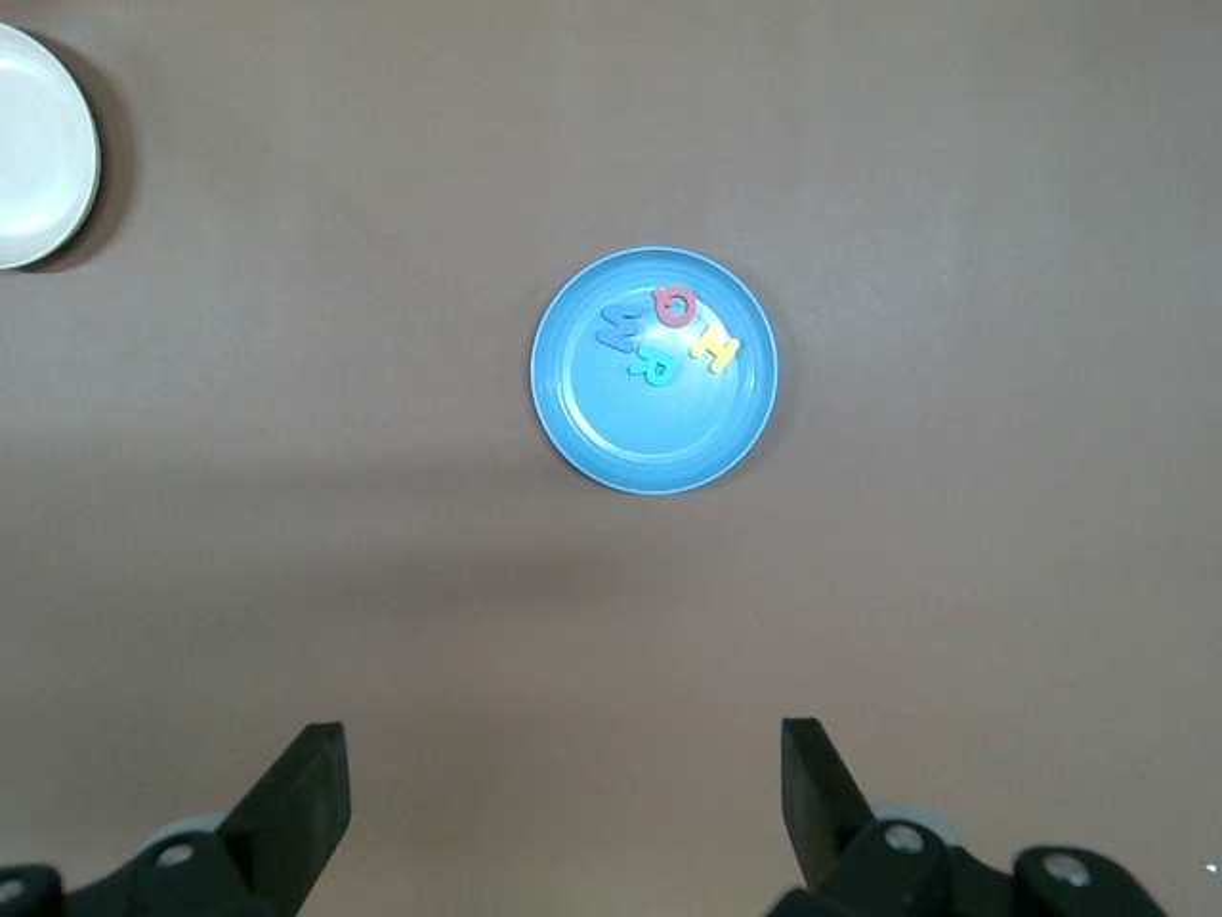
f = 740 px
Measured across, the blue plate comes to 7.8 inches.
In this image, the depth of the blue plate is roughly 23.9 inches.
